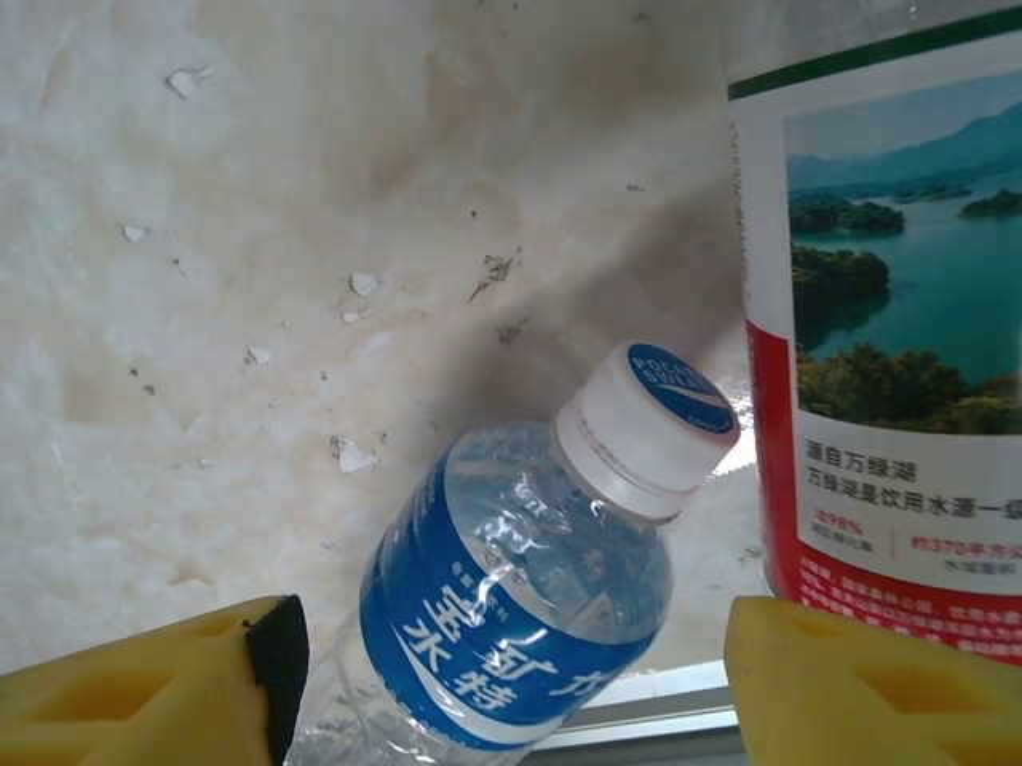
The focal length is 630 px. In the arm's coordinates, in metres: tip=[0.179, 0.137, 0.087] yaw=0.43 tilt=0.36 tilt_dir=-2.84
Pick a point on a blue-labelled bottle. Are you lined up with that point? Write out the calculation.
Blue-labelled bottle: pixel (494, 607)
Spot straight below the gripper: (576, 504)
Error right in the image ≈ -0.011 m
Error up in the image ≈ -0.015 m
Image right, in the arm's axes = (cos(yaw), sin(yaw)) = (cos(0.43), sin(0.43)) = (0.909, 0.417)
Image up, in the arm's axes = (-sin(yaw), cos(yaw)) = (-0.417, 0.909)
Move = error right · image right + error up · image up = -0.011 · (0.909, 0.417) + (-0.015) · (-0.417, 0.909) = (-0.004, -0.018) m
Goal = tip + move = (0.179, 0.137) + (-0.004, -0.018) = (0.175, 0.119) m
Distance to move = √((-0.004)² + (-0.018)²) = 0.018 m
Lined up (within 0.02 m)? 0.018 < 0.02, so yes
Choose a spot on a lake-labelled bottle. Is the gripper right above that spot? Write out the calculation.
Lake-labelled bottle: pixel (896, 353)
Spot straight below the gripper: (576, 504)
Error right in the image ≈ 0.045 m
Error up in the image ≈ 0.042 m
Image right, in the arm's axes = (cos(yaw), sin(yaw)) = (cos(0.43), sin(0.43)) = (0.909, 0.417)
Image up, in the arm's axes = (-sin(yaw), cos(yaw)) = (-0.417, 0.909)
Move = error right · image right + error up · image up = 0.045 · (0.909, 0.417) + 0.042 · (-0.417, 0.909) = (0.023, 0.057) m
Goal = tip + move = (0.179, 0.137) + (0.023, 0.057) = (0.202, 0.194) m
Distance to move = √(0.023² + 0.057²) = 0.061 m
Lined up (within 0.02 m)? 0.061 ≥ 0.02, so no
